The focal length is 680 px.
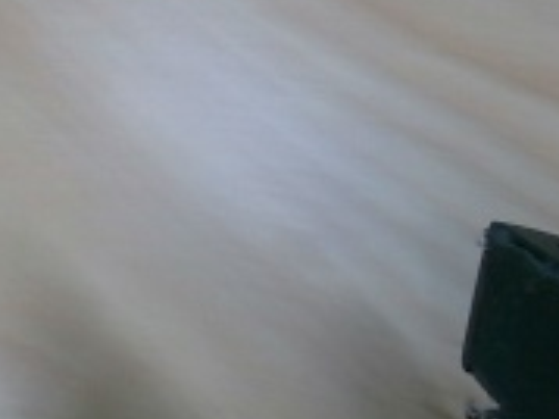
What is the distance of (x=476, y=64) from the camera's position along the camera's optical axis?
16.2 centimetres

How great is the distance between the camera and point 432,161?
0.150 meters

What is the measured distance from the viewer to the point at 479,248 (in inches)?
5.59

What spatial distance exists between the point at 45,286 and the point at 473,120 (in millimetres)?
97

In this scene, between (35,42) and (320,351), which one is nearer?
(320,351)

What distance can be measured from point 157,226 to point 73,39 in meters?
0.058

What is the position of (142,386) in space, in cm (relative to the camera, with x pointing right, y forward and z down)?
(-2.6, 12.6, 3.4)

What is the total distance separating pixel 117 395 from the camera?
0.412 feet

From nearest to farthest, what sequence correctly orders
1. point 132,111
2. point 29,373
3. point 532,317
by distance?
point 532,317
point 29,373
point 132,111

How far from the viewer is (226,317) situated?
133 mm

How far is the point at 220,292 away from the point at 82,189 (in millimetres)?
39

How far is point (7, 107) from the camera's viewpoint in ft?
0.510

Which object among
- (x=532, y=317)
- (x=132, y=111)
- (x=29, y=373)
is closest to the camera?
(x=532, y=317)

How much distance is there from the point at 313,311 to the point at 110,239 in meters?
0.044

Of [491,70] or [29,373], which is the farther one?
[491,70]

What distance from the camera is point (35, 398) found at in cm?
12.4

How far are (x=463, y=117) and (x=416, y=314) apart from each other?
0.151 feet

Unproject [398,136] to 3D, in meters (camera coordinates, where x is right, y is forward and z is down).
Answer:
(0.024, 0.153, -0.015)

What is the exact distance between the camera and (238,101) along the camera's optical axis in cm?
15.7

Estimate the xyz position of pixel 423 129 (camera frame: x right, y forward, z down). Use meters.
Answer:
(0.029, 0.154, -0.017)

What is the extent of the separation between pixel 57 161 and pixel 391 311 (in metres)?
0.078

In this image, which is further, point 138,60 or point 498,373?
point 138,60

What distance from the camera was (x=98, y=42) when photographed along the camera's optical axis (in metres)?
0.164
